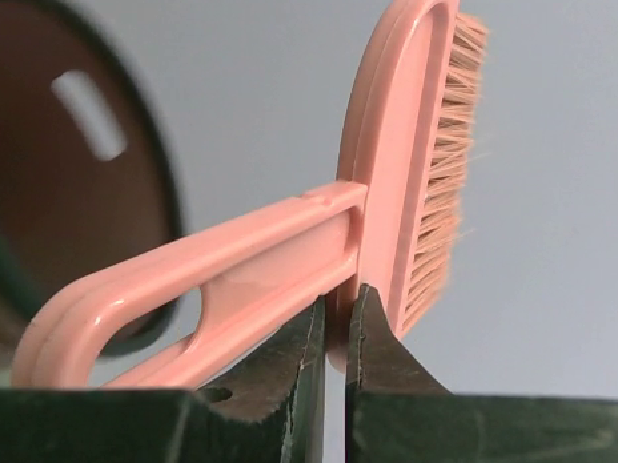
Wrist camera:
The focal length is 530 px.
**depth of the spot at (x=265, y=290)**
0.107 m

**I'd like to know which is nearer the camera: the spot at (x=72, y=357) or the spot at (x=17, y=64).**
The spot at (x=72, y=357)

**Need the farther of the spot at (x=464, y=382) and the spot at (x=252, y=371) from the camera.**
The spot at (x=464, y=382)

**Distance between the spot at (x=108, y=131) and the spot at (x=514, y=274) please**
0.373 m

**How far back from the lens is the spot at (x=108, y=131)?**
0.372 m

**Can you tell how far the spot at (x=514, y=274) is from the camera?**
0.491 m

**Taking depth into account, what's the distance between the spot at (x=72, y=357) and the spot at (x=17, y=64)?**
0.306 m

